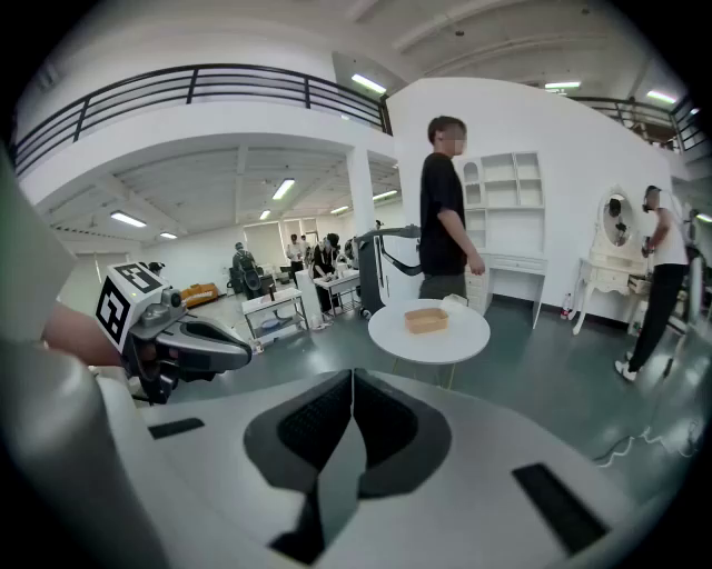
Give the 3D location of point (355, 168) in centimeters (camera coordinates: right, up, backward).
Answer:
(0.1, 173.3, -212.0)

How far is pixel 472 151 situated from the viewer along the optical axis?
1548 mm

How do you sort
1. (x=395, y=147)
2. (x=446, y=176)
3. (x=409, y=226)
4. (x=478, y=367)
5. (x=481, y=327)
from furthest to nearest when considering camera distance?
1. (x=395, y=147)
2. (x=409, y=226)
3. (x=478, y=367)
4. (x=446, y=176)
5. (x=481, y=327)

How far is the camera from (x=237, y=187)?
2497 mm

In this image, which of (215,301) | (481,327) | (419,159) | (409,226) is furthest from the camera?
(215,301)

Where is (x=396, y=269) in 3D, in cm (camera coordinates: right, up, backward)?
(41.7, 19.0, -166.3)

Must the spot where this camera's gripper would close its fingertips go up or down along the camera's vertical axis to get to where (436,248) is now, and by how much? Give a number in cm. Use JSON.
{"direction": "up", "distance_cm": 27.8}

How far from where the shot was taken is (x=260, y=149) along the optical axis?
186.2cm

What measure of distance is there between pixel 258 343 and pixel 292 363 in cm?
46.3

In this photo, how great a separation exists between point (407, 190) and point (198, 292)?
21.758ft

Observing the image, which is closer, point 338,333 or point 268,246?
point 338,333

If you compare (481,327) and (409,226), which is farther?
(409,226)

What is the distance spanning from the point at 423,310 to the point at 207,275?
6681 mm

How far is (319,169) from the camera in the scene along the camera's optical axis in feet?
10.113

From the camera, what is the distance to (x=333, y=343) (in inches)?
69.14

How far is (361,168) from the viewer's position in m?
2.125

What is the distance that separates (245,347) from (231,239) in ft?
21.295

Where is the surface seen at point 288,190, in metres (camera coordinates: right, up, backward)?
(-1.758, 2.584, -3.898)

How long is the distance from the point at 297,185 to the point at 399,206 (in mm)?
3079

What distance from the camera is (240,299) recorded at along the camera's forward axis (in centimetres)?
443.0

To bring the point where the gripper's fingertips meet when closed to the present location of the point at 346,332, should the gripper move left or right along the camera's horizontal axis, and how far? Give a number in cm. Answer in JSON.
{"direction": "left", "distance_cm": 9.7}

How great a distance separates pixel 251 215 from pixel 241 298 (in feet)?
8.780

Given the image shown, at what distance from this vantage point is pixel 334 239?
2429mm

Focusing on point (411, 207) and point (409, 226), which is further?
point (411, 207)

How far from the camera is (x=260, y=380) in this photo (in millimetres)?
1291

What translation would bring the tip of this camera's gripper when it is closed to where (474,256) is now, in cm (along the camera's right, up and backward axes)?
(62.8, 22.1, -65.5)

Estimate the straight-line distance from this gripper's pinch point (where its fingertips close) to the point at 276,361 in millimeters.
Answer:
1776
